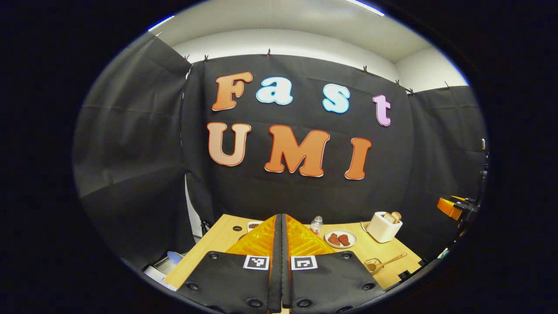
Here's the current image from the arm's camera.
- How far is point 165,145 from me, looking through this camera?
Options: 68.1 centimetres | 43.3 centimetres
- 68.1 centimetres
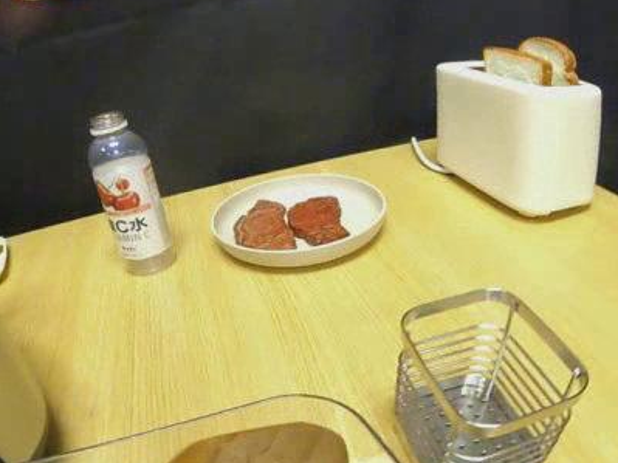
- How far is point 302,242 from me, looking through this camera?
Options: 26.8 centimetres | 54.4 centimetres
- 54.4 centimetres
